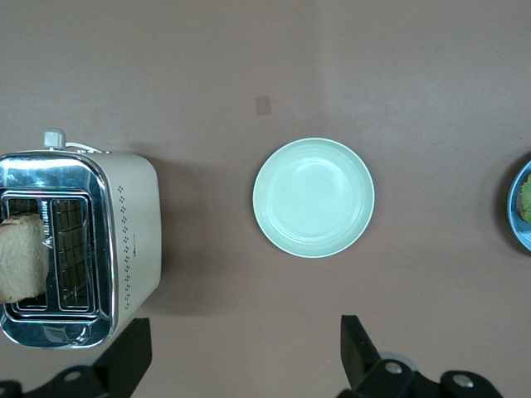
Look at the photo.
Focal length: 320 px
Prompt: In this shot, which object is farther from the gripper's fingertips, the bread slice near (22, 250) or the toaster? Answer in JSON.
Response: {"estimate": "bread slice"}

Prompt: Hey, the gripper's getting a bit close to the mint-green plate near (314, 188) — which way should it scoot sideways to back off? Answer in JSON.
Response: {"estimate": "left"}

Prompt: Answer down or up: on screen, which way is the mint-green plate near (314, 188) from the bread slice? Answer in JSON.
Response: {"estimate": "up"}

